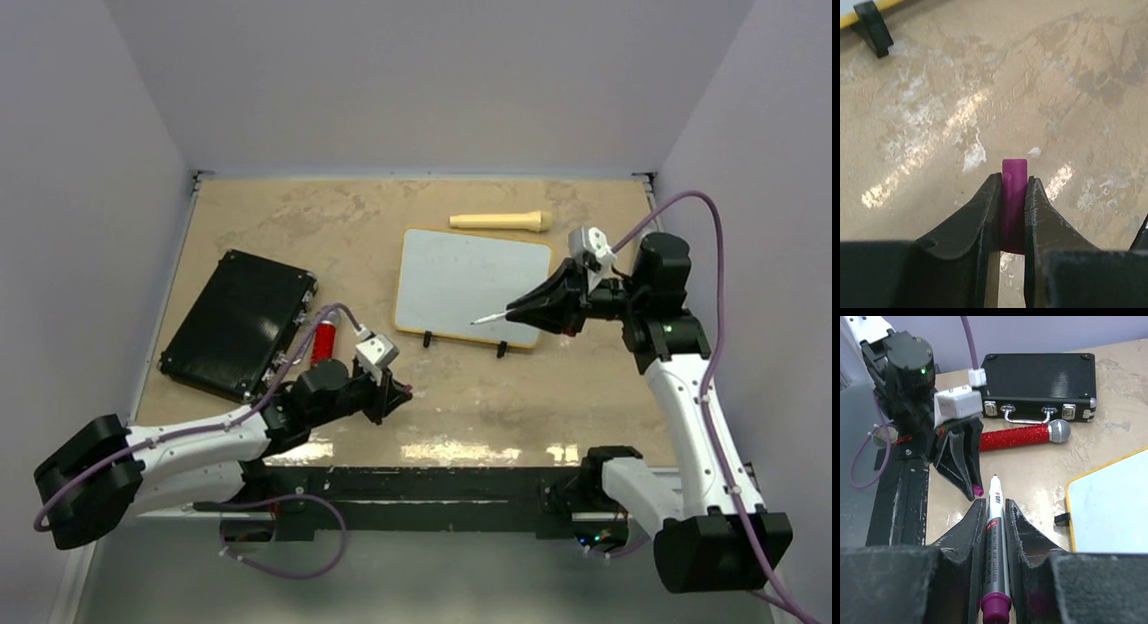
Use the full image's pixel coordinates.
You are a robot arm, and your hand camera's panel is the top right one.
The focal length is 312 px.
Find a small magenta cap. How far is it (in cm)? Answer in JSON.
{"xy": [1015, 168], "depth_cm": 13.0}
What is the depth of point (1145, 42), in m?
0.324
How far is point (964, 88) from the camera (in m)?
0.243
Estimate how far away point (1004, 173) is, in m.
0.131
